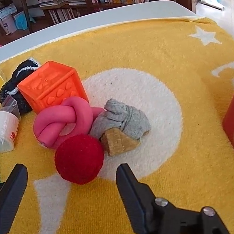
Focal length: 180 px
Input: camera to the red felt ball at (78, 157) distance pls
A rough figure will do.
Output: 13cm
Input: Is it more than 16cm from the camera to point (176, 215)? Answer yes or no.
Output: No
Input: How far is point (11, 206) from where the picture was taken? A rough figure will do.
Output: 7cm
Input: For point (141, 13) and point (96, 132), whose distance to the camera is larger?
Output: Point (141, 13)
